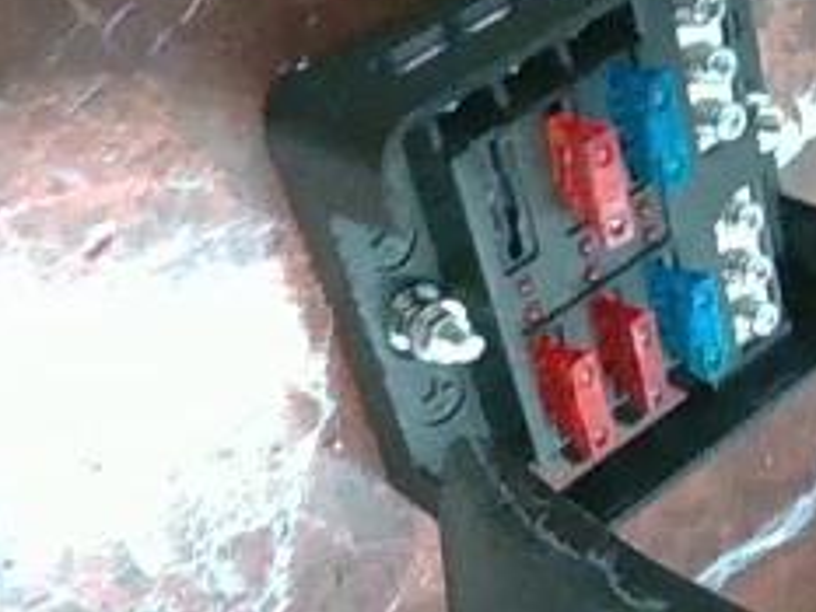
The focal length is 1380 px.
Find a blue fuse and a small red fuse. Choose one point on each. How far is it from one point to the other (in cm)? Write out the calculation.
Blue fuse: at (646, 96), depth ≈ 20.0 cm
Small red fuse: at (628, 340), depth ≈ 21.5 cm
Offset across the image ≈ 3.6 cm
Depth offset = 21.5 - 20.0 = 1.5 cm
Distance = sqrt(offset across the image^2 + depth offset^2) = sqrt(3.6^2 + 1.5^2) = 3.9 cm
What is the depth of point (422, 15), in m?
0.208
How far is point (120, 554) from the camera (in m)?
0.218
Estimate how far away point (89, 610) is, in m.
0.218
